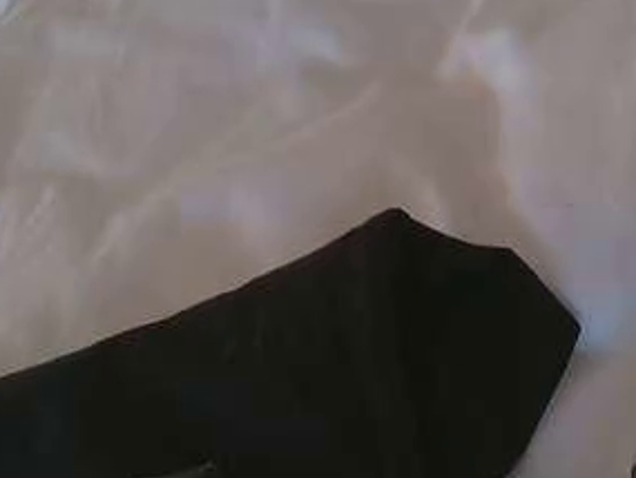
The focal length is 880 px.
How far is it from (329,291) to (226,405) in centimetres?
4.6

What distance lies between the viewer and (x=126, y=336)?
0.987 feet

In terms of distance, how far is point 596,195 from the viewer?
0.841 ft

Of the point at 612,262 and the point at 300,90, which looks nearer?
the point at 612,262

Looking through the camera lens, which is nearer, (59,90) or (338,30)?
(338,30)

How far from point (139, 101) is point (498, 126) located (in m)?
0.233

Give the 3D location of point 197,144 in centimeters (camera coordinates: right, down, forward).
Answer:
(-5.6, -4.4, 41.9)

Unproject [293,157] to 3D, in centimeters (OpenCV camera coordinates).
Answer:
(-0.9, -3.3, 36.1)

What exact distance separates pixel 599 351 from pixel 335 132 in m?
0.164

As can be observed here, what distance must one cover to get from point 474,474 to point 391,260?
2.69 inches

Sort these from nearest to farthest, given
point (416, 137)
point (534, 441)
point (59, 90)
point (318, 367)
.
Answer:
point (534, 441) < point (318, 367) < point (416, 137) < point (59, 90)

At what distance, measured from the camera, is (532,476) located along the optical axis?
220mm

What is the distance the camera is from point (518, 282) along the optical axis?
251 millimetres

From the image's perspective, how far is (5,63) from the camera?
59.9 cm

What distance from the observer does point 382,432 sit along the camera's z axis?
233 mm

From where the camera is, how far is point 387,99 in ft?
1.181

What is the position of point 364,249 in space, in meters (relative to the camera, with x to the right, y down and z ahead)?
(0.014, 0.003, 0.264)

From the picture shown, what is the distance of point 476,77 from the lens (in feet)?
1.092

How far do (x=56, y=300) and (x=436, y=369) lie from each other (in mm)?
204

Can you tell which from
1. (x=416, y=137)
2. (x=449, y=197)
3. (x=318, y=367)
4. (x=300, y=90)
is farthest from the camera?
(x=300, y=90)

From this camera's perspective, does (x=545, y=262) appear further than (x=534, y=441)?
Yes

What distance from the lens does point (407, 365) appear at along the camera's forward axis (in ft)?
0.798

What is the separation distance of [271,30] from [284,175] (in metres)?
0.121
